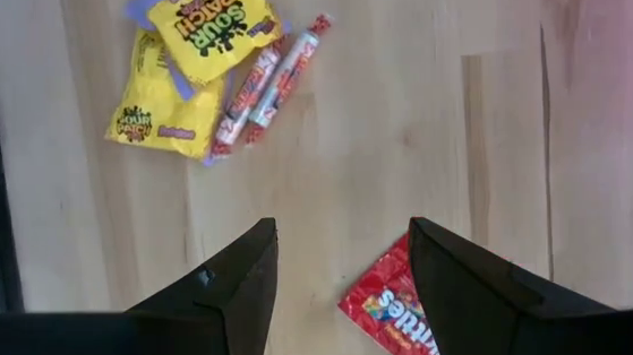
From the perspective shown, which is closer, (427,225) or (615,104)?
(427,225)

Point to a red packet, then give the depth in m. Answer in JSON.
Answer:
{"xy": [393, 306], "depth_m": 0.226}

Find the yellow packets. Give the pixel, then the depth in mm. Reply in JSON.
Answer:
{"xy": [196, 25], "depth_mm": 211}

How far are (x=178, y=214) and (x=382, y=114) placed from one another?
0.488 ft

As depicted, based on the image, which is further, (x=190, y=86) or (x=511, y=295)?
(x=190, y=86)

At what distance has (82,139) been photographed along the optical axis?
0.827 feet

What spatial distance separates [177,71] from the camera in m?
0.217

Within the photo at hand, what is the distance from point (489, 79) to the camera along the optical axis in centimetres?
21.1

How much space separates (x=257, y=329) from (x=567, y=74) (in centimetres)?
22.0

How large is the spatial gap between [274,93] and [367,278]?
12.7cm

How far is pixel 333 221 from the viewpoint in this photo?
0.232 metres

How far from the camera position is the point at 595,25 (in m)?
0.201

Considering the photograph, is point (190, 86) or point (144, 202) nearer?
point (190, 86)

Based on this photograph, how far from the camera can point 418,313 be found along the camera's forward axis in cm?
22.3

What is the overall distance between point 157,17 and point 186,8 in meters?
0.017

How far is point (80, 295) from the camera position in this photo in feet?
0.867

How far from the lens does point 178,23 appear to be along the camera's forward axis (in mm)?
211

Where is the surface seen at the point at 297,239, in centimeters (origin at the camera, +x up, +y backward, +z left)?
(-4.0, -23.7, 1.2)

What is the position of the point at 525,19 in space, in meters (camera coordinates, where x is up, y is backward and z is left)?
(0.090, -0.205, -0.119)
